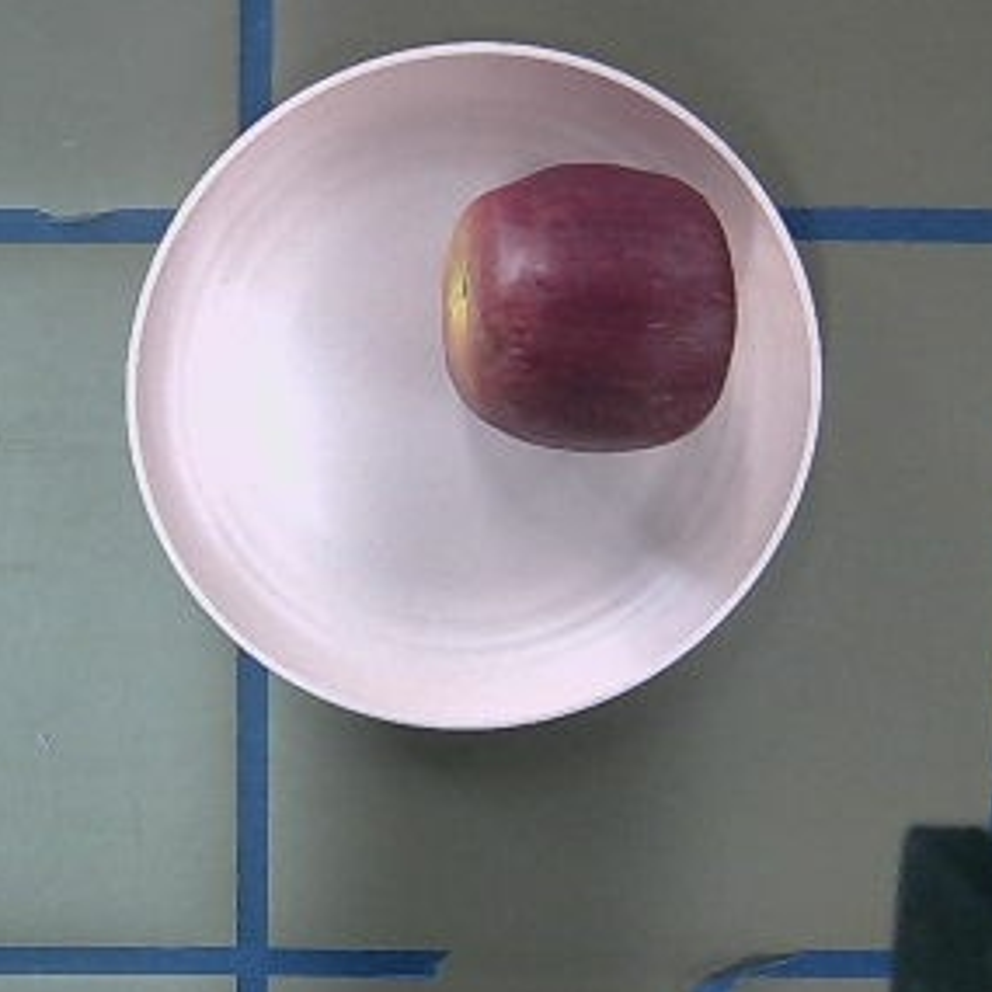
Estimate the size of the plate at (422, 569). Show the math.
Real span ≈ 19.6 cm
Edge pixels: (226, 633), (718, 141)
Apparent span = √((718 - 226)² + (633 - 141)²) = 696 px
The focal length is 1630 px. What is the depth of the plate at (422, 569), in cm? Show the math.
Depth = focal length × real span / apparent span = 1630 × 19.6 / 696 = 45.9 cm
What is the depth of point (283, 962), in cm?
52.8
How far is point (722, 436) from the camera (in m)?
0.477
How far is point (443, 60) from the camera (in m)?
0.441
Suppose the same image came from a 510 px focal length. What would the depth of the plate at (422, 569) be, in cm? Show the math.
Depth = focal length × real span / apparent span = 510 × 19.6 / 696 = 14.4 cm
